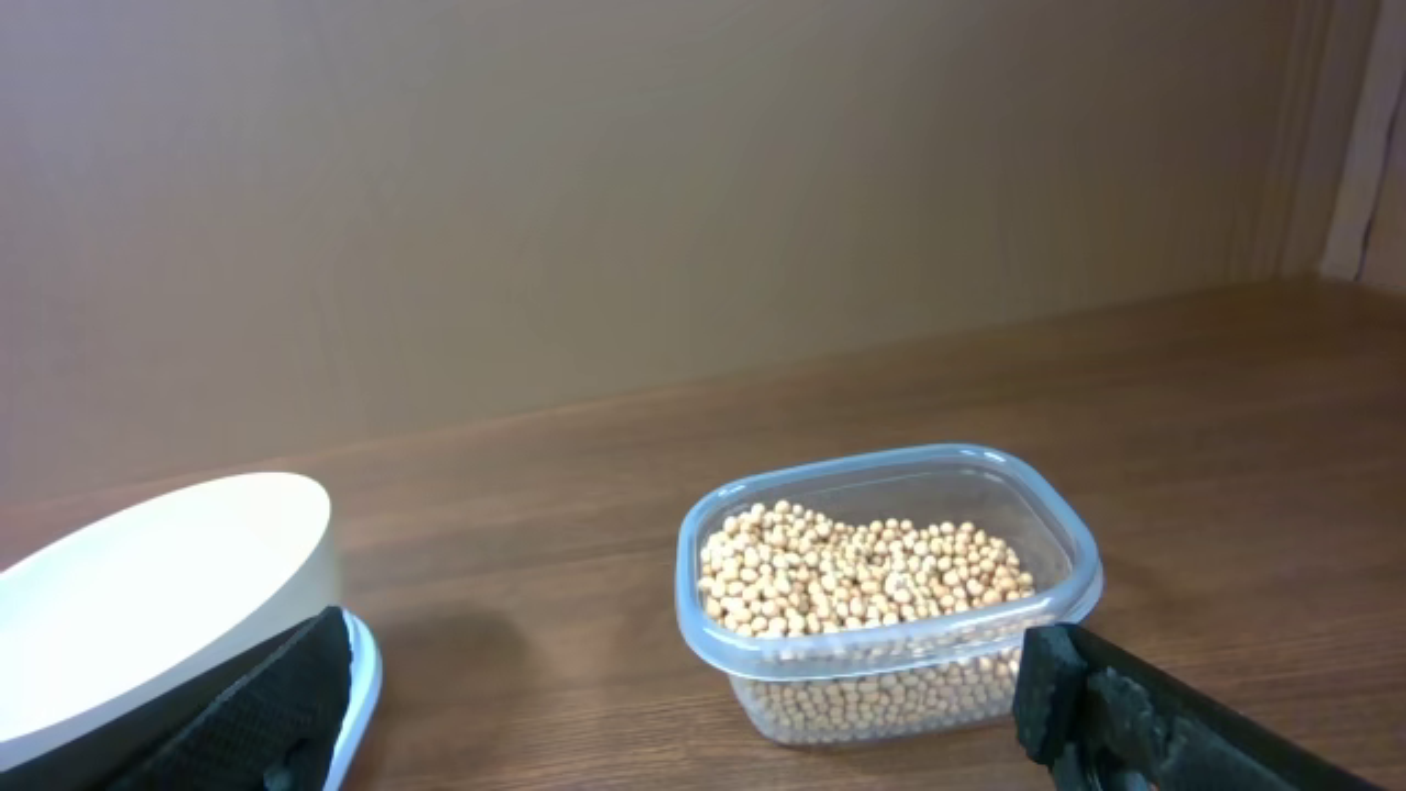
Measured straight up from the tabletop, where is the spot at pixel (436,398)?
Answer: ~2.8 cm
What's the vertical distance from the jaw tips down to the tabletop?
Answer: ~18.9 cm
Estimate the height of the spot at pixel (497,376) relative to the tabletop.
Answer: ~3.8 cm
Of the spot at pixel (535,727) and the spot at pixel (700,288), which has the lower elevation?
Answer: the spot at pixel (535,727)
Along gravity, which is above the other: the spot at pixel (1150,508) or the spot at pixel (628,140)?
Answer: the spot at pixel (628,140)
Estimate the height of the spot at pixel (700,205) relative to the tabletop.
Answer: ~15.1 cm
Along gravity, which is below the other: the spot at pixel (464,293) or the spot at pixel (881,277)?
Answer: the spot at pixel (881,277)
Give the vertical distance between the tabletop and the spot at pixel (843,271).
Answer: ~7.4 cm
